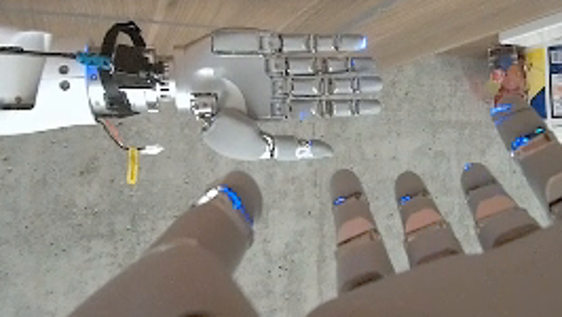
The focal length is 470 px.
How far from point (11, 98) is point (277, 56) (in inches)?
9.98

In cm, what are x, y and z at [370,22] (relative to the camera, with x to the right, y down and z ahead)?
(13.3, -18.2, 66.1)

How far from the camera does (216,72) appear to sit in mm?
483

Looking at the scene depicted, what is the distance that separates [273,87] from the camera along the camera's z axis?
0.489m

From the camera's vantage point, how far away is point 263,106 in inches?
19.30

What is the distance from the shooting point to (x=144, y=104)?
520 millimetres

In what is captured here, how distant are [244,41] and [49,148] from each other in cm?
51.7

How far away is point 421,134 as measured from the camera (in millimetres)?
1087

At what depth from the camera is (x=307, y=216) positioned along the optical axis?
994mm

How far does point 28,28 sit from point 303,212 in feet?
1.835

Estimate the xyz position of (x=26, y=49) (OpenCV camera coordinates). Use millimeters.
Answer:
(-236, -96, 481)

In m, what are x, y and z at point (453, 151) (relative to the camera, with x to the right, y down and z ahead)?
(0.431, -0.017, 1.113)

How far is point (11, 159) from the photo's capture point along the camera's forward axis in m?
0.843

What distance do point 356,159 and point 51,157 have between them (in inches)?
22.79

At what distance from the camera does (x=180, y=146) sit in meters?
0.924

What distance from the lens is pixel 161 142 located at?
3.002ft

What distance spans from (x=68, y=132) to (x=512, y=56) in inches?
35.68
